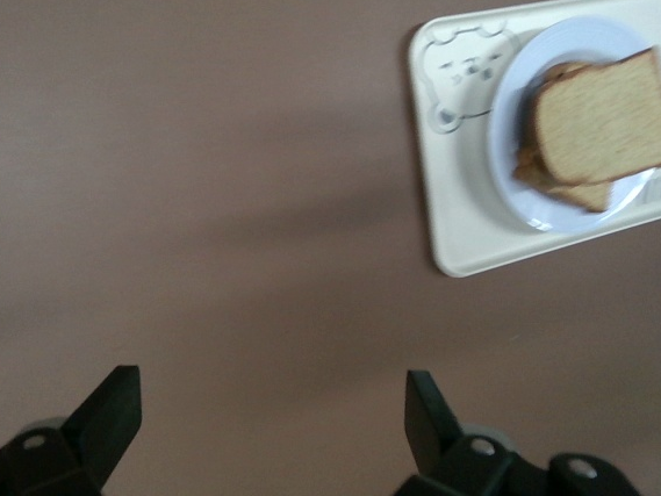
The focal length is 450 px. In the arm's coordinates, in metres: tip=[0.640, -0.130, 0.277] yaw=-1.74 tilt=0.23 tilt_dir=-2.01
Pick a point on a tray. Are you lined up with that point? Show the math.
Tray: pixel (478, 235)
Going straight down, the gripper lands at: (226, 246)
Gap right in the picture ≈ 0.274 m
Gap up in the picture ≈ -0.006 m (as if seen from straight overhead; perspective puts the point's pixel above the landing spot)
Picture right, in the arm's axes = (cos(yaw), sin(yaw)) = (cos(-1.74), sin(-1.74)) = (-0.168, -0.986)
Picture up, in the arm's axes = (-sin(yaw), cos(yaw)) = (0.986, -0.168)
Move = gap right * picture right + gap up * picture up = 0.274 * (-0.168, -0.986) + (-0.006) * (0.986, -0.168) = (-0.052, -0.269) m
Goal = tip + move = (0.640, -0.130) + (-0.052, -0.269) = (0.588, -0.399) m
Length of the move = sqrt((-0.052)^2 + (-0.269)^2) = 0.274 m
Lined up (within 0.02 m)? 0.274 >= 0.02, so no
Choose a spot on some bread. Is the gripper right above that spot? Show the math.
Bread: pixel (602, 127)
Going straight down, the gripper lands at: (226, 246)
Gap right in the picture ≈ 0.357 m
Gap up in the picture ≈ 0.107 m
Picture right, in the arm's axes = (cos(yaw), sin(yaw)) = (cos(-1.74), sin(-1.74)) = (-0.168, -0.986)
Picture up, in the arm's axes = (-sin(yaw), cos(yaw)) = (0.986, -0.168)
Move = gap right * picture right + gap up * picture up = 0.357 * (-0.168, -0.986) + 0.107 * (0.986, -0.168) = (0.046, -0.370) m
Goal = tip + move = (0.640, -0.130) + (0.046, -0.370) = (0.686, -0.500) m
Length of the move = sqrt(0.046^2 + (-0.370)^2) = 0.373 m
Lined up (within 0.02 m)? 0.373 >= 0.02, so no
